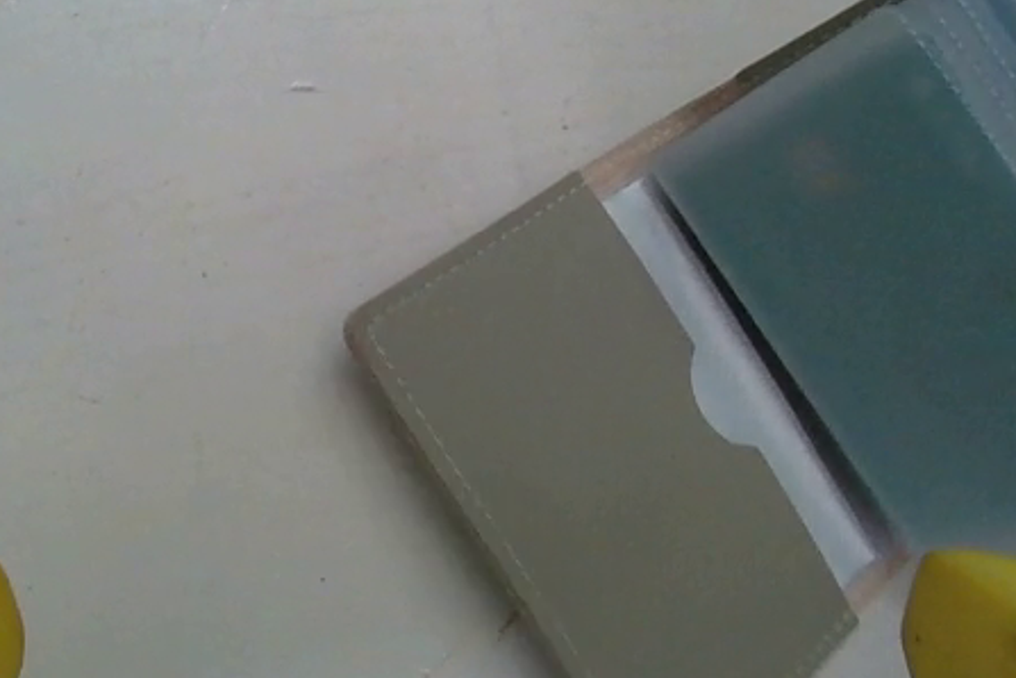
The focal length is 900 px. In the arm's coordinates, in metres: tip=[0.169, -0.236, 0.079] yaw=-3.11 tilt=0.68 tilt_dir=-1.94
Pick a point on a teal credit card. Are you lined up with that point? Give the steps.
Teal credit card: pixel (1001, 312)
Spot straight below the gripper: (346, 530)
Error right in the picture ≈ 0.094 m
Error up in the picture ≈ 0.034 m
Picture right, in the arm's axes = (cos(yaw), sin(yaw)) = (cos(-3.11), sin(-3.11)) = (-1.000, -0.032)
Picture up, in the arm's axes = (-sin(yaw), cos(yaw)) = (0.032, -1.000)
Move = error right * picture right + error up * picture up = 0.094 * (-1.000, -0.032) + 0.034 * (0.032, -1.000) = (-0.093, -0.037) m
Target = tip + move = (0.169, -0.236) + (-0.093, -0.037) = (0.076, -0.273) m
Distance to move = sqrt((-0.093)^2 + (-0.037)^2) = 0.100 m
Lined up (within 0.02 m)? 0.100 >= 0.02, so no
